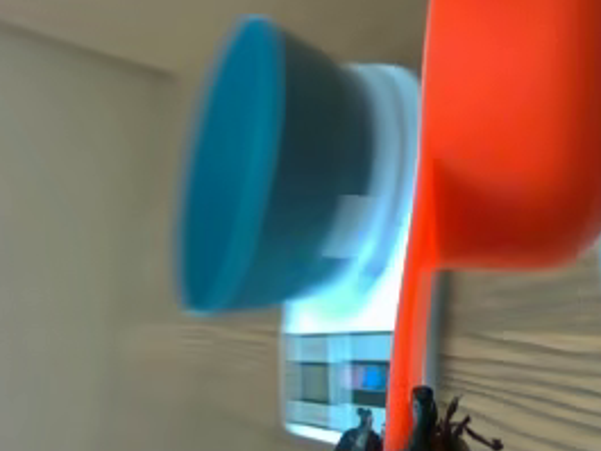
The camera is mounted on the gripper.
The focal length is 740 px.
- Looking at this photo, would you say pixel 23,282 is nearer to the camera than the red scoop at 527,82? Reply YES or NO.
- NO
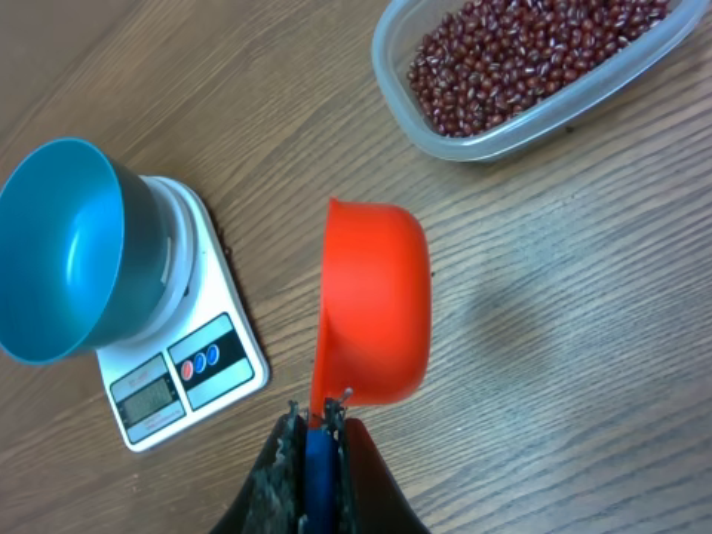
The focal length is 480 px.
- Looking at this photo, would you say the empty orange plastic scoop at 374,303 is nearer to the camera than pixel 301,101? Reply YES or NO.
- YES
